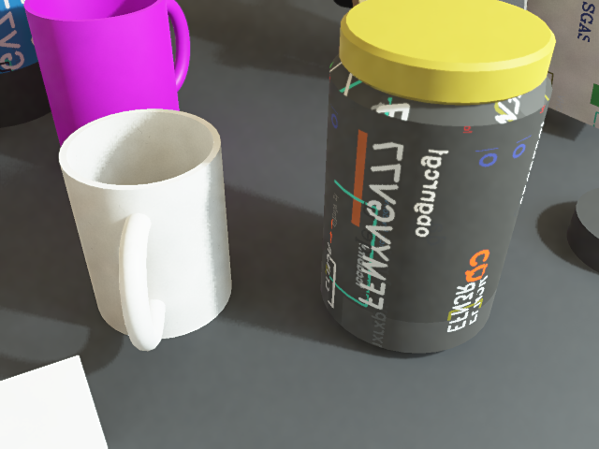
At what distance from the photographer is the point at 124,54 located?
1.139ft

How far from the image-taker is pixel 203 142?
287 millimetres

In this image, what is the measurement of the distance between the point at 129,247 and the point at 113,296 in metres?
0.058

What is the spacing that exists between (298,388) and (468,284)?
85 millimetres

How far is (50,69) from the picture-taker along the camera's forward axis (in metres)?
0.355

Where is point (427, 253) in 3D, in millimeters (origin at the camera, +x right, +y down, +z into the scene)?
(50, 12, 242)

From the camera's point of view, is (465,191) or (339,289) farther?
(339,289)

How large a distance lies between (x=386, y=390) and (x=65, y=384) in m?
0.133

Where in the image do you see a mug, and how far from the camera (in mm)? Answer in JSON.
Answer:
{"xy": [154, 210], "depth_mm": 246}

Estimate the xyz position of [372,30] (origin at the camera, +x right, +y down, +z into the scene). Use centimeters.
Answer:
(2.6, -7.0, 22.2)

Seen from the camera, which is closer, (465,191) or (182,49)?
(465,191)

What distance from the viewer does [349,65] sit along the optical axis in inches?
8.78

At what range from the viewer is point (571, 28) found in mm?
392

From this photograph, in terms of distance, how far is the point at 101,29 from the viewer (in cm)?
33.4

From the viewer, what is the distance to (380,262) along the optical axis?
251 millimetres

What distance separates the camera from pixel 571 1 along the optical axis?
380 millimetres

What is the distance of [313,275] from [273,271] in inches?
0.83
